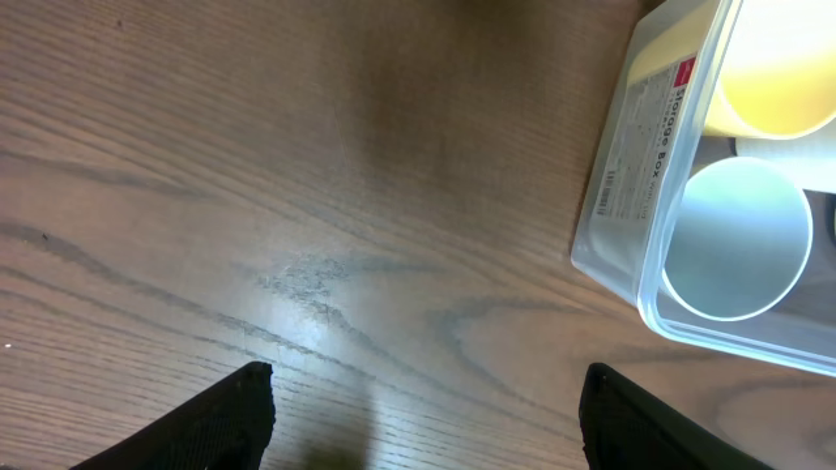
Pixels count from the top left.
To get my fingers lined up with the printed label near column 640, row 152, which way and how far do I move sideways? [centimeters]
Roughly 10.8cm right.

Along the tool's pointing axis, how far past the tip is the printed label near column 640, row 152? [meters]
Around 0.133m forward.

